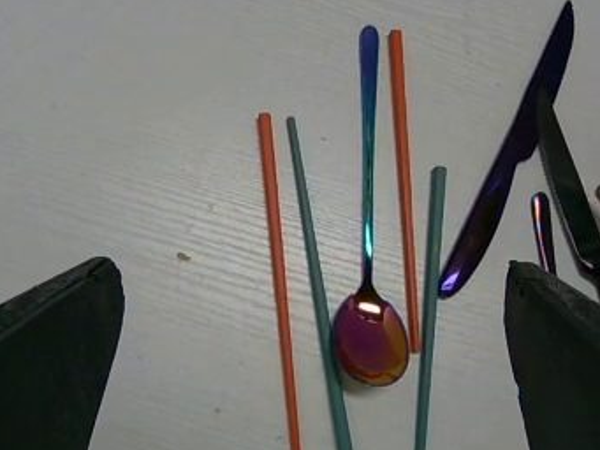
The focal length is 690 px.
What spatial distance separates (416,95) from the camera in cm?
40.4

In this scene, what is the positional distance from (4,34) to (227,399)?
0.749 ft

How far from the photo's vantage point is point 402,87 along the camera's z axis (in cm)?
40.1

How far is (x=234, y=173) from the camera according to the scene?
14.86 inches

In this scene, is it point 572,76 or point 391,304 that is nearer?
point 391,304

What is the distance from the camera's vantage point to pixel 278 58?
1.299 feet

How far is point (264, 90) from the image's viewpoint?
15.36 inches

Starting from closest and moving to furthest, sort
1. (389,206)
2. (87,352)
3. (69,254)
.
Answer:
(87,352) < (69,254) < (389,206)

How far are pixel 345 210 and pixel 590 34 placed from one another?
206mm

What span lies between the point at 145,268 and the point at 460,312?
0.561ft

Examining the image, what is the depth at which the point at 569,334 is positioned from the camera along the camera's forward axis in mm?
107

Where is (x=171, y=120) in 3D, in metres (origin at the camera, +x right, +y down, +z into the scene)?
(-0.069, -0.057, 0.378)

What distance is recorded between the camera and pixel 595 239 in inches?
15.66

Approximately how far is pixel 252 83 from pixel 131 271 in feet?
0.41

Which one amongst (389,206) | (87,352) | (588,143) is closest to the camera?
(87,352)

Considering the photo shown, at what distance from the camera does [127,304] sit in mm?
355

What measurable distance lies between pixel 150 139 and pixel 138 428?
14.8 cm

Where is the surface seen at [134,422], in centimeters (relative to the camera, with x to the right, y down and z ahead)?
(-8.0, 9.6, 34.4)

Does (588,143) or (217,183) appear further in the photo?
(588,143)

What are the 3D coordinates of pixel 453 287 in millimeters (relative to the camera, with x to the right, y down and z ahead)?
(85, 34, 380)

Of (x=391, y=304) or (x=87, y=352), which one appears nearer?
(x=87, y=352)

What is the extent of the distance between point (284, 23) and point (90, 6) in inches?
4.28

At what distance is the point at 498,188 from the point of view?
0.40 m
